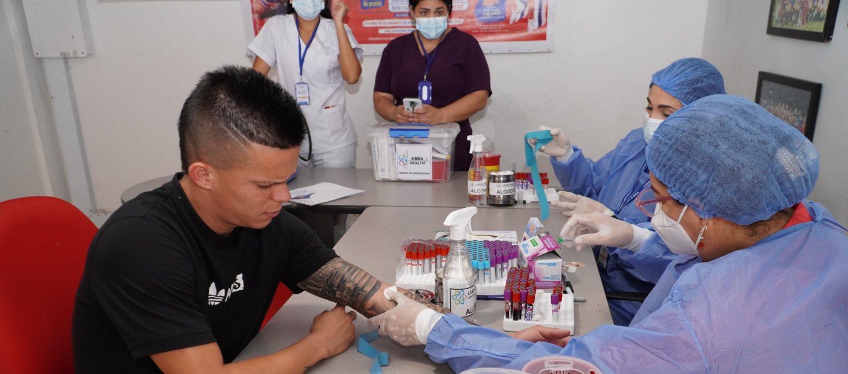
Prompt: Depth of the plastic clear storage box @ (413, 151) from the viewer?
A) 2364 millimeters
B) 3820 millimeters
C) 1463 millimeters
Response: A

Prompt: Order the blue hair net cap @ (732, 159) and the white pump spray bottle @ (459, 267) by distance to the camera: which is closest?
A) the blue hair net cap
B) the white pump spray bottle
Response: A

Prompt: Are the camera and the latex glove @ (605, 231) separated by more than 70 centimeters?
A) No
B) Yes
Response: B

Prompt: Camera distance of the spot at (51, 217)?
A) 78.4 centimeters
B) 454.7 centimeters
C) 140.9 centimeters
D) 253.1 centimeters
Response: C

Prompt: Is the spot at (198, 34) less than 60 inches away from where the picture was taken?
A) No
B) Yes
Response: A

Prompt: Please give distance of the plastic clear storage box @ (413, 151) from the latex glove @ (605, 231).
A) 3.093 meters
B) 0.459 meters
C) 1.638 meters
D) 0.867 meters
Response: D

